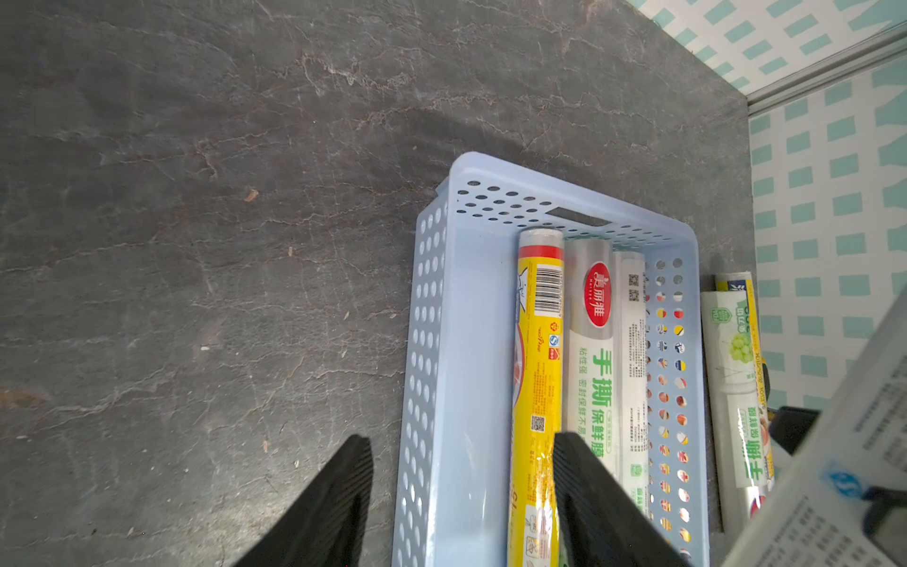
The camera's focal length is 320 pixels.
Q1. How much lateral travel brings the tool tip in line with the light blue basket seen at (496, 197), in meters? Format: JSON Use signs: + is right.
A1. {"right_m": 0.027}

Q2. How much more forward travel do the fingers need to be level with the light blue basket, in meters? Format: JSON
A2. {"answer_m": 0.153}

